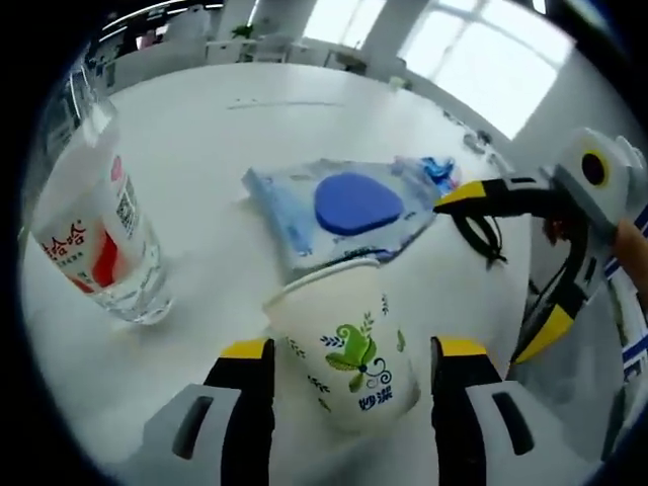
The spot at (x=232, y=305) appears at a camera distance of 5 inches.
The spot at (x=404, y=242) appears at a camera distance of 8 inches.
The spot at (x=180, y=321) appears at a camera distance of 4 inches.
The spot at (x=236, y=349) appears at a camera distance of 3 inches.
